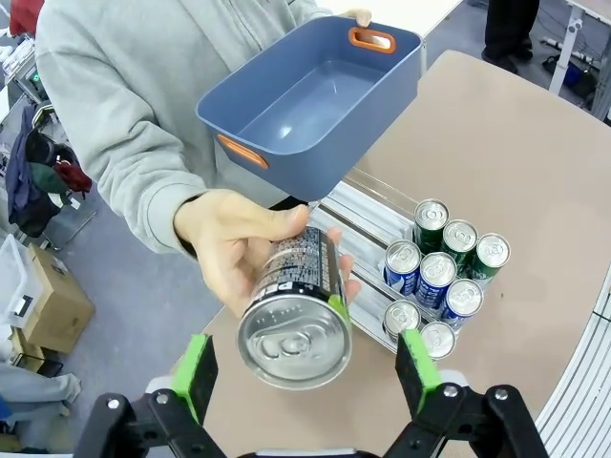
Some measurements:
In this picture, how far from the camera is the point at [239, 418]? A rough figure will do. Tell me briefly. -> Relative to the camera, the point at [239, 418] sits at a depth of 554 millimeters.
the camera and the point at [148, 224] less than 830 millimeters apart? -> Yes
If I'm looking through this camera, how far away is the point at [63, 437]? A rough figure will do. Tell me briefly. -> The point at [63, 437] has a depth from the camera of 1452 millimeters.
